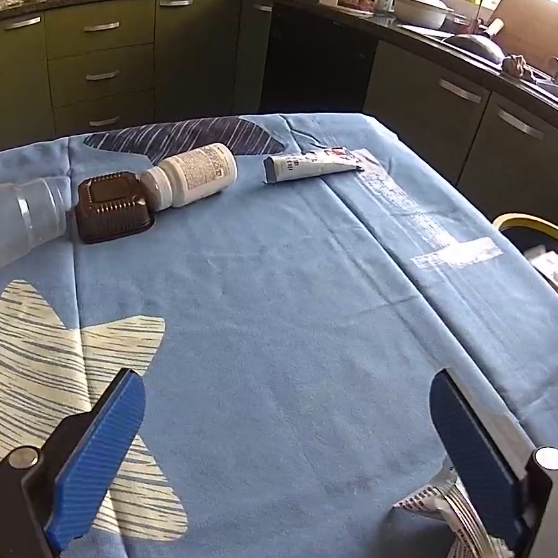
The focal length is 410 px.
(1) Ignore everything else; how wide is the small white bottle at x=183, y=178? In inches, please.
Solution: 1.7
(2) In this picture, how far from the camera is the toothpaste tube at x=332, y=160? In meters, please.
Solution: 0.437
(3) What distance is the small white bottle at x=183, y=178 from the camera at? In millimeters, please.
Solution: 344
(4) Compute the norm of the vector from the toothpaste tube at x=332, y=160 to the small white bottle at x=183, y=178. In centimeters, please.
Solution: 17.2
